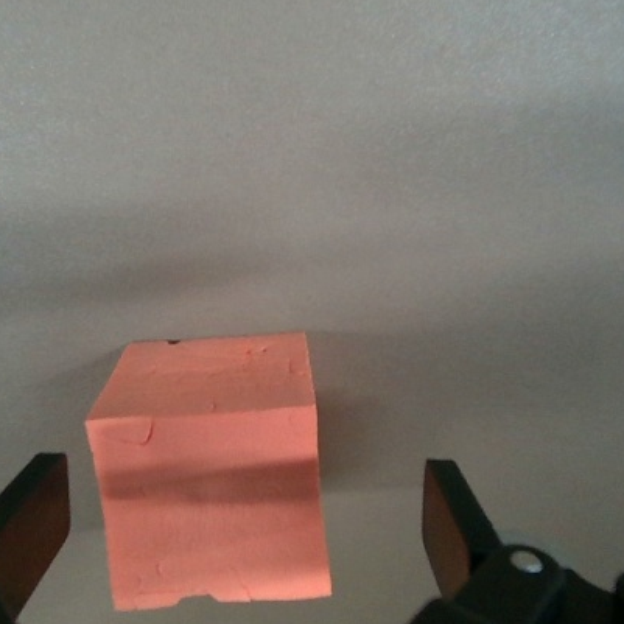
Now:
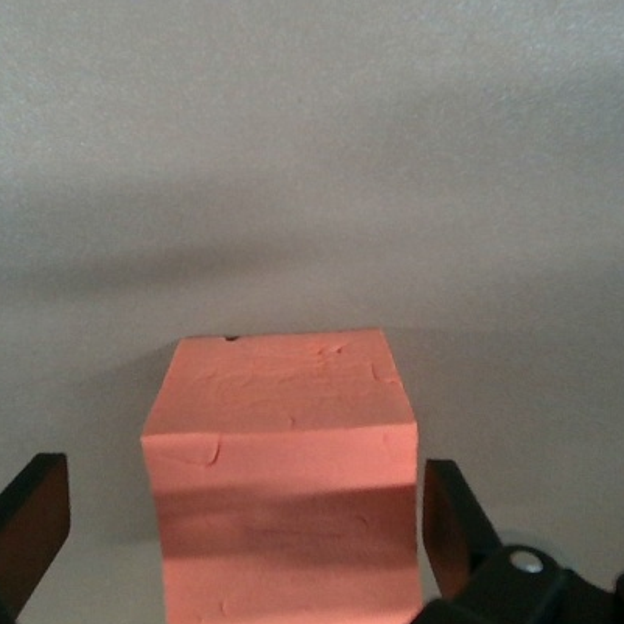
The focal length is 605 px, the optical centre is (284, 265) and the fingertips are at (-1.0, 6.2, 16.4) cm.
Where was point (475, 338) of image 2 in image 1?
[385, 339]
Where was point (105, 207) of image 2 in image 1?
[60, 228]
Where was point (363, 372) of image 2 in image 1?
[281, 367]
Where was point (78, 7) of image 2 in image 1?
[35, 55]
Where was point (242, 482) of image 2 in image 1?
[171, 459]
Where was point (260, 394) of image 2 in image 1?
[191, 386]
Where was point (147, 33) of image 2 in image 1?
[95, 78]
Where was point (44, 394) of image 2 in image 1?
[7, 395]
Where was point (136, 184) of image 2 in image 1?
[87, 208]
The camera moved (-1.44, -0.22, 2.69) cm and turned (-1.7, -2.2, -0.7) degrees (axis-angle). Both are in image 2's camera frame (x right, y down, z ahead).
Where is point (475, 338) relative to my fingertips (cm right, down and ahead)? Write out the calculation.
Same point in image 1: (385, 339)
Lens distortion: small
Corrected for the turn = (385, 339) rotated by (1.7, 2.2, 0.7) degrees = (408, 323)
Disparity in x = 408 - 475 = -67 px
Pixels from centre = 408 - 284 = 124 px
Depth = (focal length * move right - pixels from centre * move ahead) / disparity = (605 * (-1.44) - 124 * 2.69) / (-67) = (-871.2 - 333.56) / (-67) = -1204.76 / (-67) = 18.0 cm
Right of the camera = (x - centre x) * depth / focal length = (475 - 284) * 18.0 / 605 = 5.7 cm
Down from the camera = (y - centre y) * depth / focal length = (338 - 265) * 18.0 / 605 = 2.2 cm
Offset = (right, down, depth) - fingertips = (5.7, 2.2, 18.0) - (-1.0, 6.2, 16.4) = (6.7, -4.0, 1.6) cm
Between the fingers? no
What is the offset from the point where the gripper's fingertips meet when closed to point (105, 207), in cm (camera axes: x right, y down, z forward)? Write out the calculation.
Same point in image 1: (60, 228)
Lens distortion: small
Corrected for the turn = (60, 228) rotated by (1.7, 2.2, 0.7) degrees = (86, 208)
Disparity in x = 86 - 105 = -19 px
Pixels from centre = 86 - 284 = -198 px
Depth = (focal length * move right - pixels from centre * move ahead) / disparity = (605 * (-1.44) - (-198) * 2.69) / (-19) = (-871.2 - (-532.62)) / (-19) = -338.58 / (-19) = 17.8 cm
Right of the camera = (x - centre x) * depth / focal length = (105 - 284) * 17.8 / 605 = -5.3 cm
Down from the camera = (y - centre y) * depth / focal length = (207 - 265) * 17.8 / 605 = -1.7 cm
Offset = (right, down, depth) - fingertips = (-5.3, -1.7, 17.8) - (-1.0, 6.2, 16.4) = (-4.3, -7.9, 1.4) cm
Between the fingers? no
